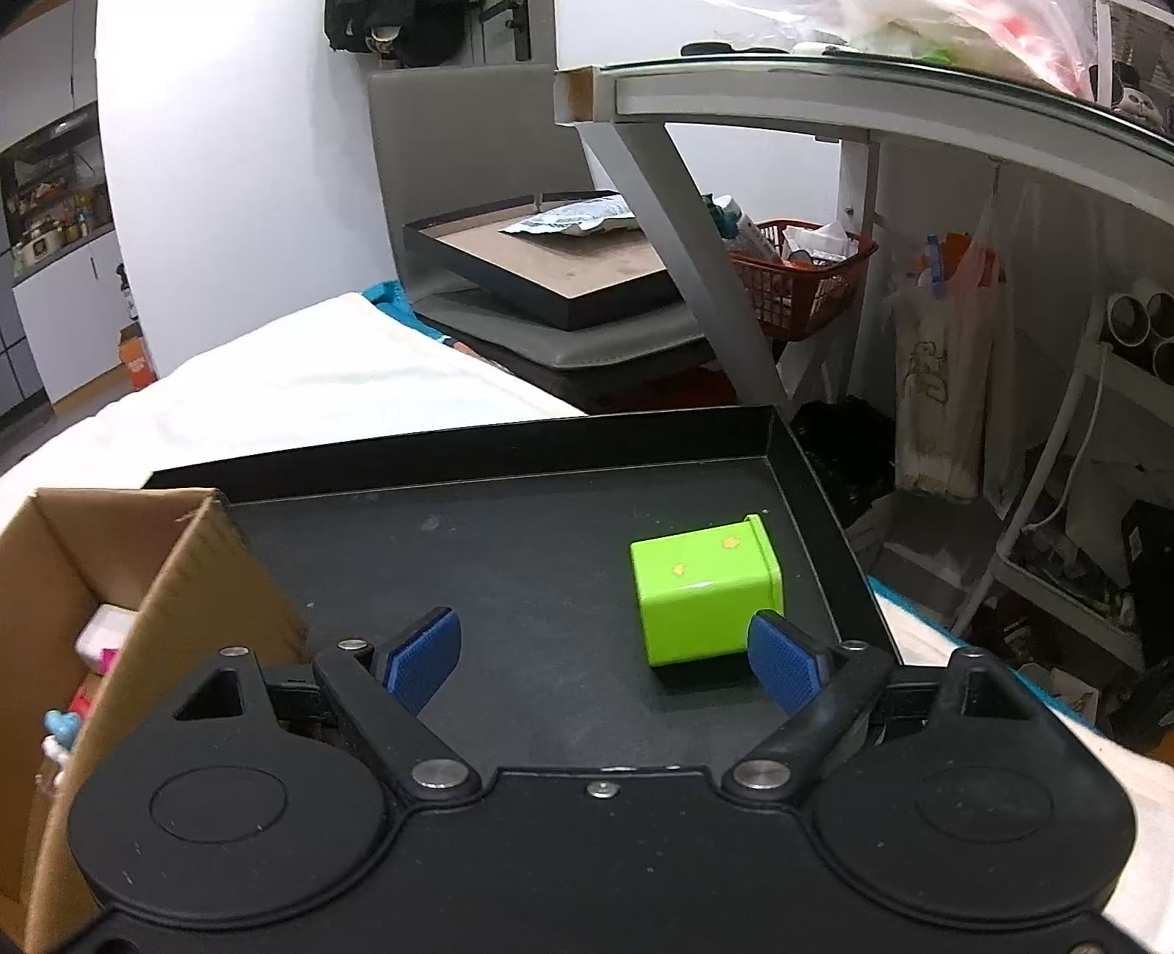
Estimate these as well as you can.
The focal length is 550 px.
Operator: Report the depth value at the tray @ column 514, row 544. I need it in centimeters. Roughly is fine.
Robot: 27 centimeters
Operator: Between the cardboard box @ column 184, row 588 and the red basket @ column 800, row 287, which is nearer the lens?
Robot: the cardboard box
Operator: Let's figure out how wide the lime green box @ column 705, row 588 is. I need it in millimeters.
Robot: 50 millimeters
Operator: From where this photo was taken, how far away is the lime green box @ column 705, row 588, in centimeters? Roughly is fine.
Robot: 18 centimeters
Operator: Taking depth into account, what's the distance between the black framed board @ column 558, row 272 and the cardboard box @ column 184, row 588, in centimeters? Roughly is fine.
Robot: 59 centimeters
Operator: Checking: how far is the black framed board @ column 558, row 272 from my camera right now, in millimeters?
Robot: 637 millimeters
